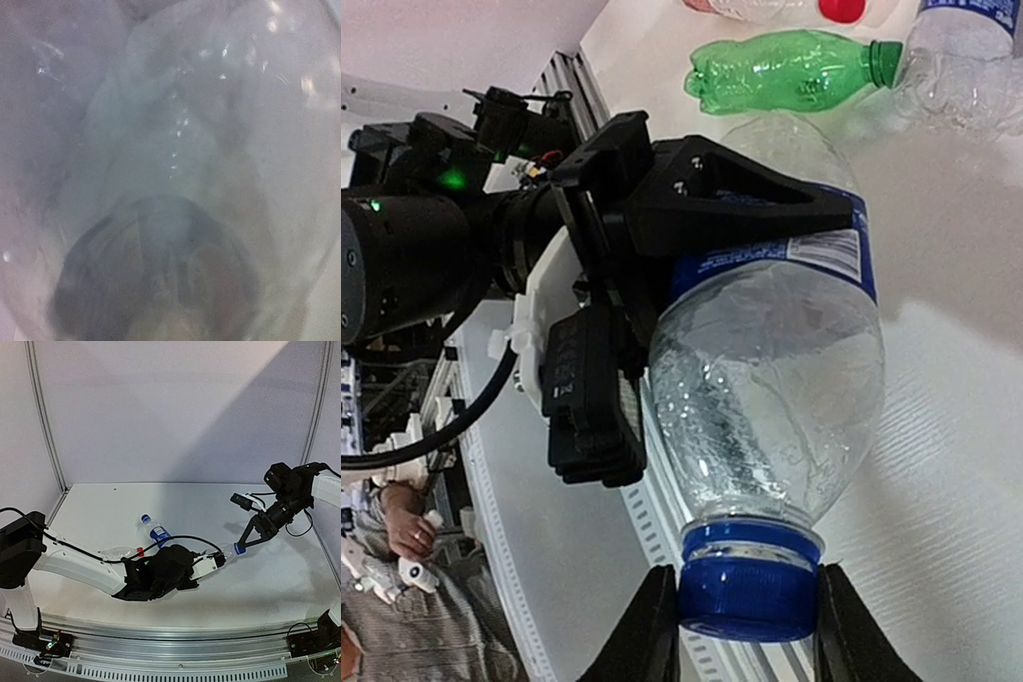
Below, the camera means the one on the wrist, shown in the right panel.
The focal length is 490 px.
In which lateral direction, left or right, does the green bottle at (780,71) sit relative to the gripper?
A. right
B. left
A
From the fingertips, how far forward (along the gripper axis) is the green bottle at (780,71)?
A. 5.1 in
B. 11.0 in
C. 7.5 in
B
